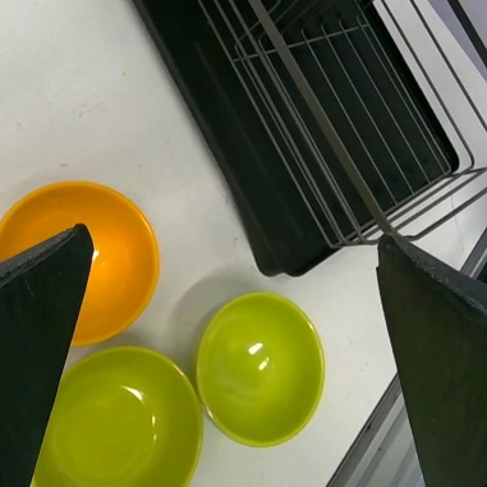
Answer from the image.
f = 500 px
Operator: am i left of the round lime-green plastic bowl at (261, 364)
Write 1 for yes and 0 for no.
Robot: 1
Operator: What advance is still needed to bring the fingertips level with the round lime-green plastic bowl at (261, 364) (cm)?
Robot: 6.7 cm.
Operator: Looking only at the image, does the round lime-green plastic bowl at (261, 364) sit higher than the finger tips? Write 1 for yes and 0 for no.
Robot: 0.
